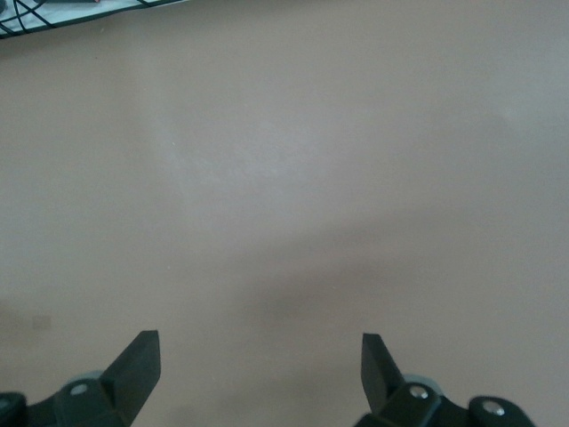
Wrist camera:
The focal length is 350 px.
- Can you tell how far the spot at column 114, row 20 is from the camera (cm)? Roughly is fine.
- It's about 54 centimetres away.
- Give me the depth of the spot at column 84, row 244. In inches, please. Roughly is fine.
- Its depth is about 22 inches.
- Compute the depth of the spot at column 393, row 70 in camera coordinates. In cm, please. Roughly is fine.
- Roughly 55 centimetres from the viewpoint.
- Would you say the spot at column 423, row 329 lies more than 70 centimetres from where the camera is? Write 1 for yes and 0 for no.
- 0
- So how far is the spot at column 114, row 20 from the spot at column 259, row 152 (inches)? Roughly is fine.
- About 12 inches, straight-line.
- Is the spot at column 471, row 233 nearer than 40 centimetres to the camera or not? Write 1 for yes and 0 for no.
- 0
